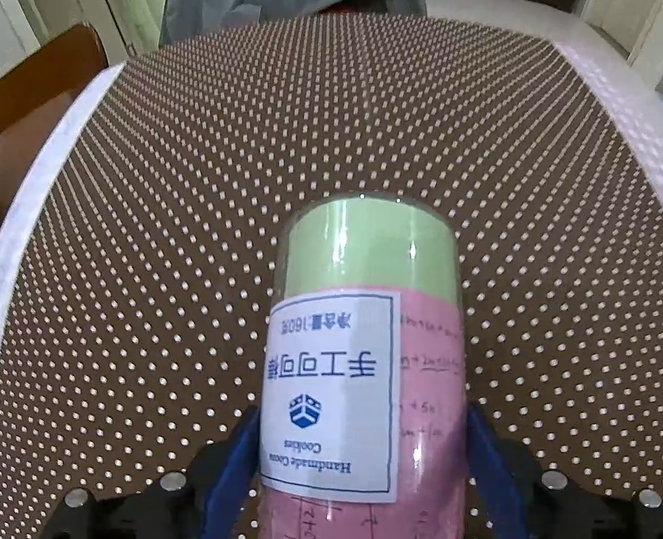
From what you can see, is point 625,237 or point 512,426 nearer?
point 512,426

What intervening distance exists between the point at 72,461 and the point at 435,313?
231mm

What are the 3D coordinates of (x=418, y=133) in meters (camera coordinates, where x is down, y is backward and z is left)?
(-0.106, -0.253, -0.064)

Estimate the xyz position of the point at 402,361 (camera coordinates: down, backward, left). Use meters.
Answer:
(0.023, -0.085, -0.018)

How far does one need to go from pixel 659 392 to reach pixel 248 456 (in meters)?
0.243

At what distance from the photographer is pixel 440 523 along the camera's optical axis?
7.3cm

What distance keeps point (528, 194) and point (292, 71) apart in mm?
242

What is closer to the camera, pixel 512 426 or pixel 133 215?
pixel 512 426

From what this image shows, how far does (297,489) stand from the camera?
0.251 ft

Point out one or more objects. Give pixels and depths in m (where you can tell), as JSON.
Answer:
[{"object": "tall clear glass cup", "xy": [364, 394]}, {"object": "brown dotted tablecloth", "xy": [242, 163], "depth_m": 0.250}]

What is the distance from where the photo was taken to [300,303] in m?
0.098

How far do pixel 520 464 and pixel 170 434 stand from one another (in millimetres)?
170

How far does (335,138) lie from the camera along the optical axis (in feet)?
0.841

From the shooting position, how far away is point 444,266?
103 millimetres

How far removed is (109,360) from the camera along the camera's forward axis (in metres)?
0.186

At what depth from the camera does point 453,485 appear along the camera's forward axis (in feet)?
0.263

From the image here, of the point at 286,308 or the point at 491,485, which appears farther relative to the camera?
the point at 286,308

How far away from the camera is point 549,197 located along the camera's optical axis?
21.9 cm
